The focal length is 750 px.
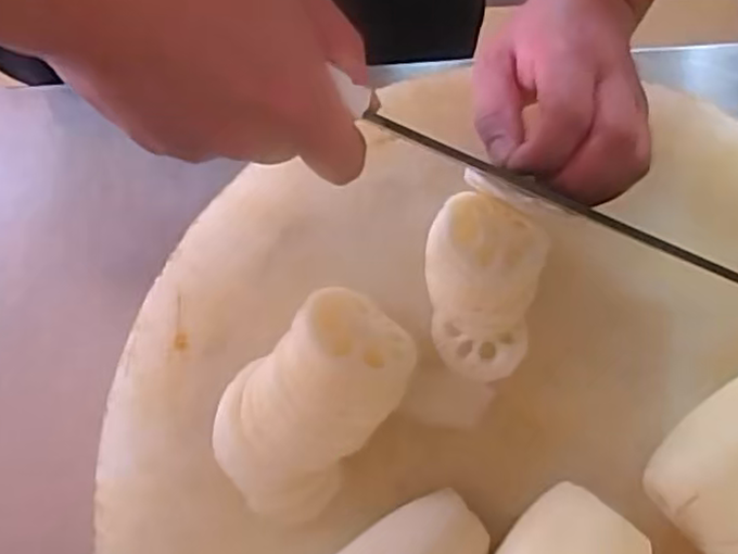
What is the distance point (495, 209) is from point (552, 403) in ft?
0.370

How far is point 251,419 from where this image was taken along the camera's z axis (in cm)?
38.3

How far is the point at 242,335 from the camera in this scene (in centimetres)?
43.1

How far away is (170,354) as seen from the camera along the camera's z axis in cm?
42.8

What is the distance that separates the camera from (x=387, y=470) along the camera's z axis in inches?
15.95

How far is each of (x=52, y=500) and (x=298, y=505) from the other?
0.182 m

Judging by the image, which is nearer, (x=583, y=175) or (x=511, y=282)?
(x=583, y=175)

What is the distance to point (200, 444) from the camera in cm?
41.5

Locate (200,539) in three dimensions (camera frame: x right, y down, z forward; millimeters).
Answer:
(-86, 134, 402)

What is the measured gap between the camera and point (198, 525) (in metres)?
0.404

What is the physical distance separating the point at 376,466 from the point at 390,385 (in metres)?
0.053

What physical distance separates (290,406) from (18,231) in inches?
10.46

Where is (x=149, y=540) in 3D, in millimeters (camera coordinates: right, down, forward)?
(-112, 134, 402)

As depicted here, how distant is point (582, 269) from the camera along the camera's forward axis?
1.376 feet

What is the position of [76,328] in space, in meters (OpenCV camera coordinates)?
(-0.193, 0.033, 0.509)

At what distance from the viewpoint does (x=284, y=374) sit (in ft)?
1.251

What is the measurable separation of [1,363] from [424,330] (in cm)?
28.8

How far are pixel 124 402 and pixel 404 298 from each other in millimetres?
165

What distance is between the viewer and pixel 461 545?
0.366 metres
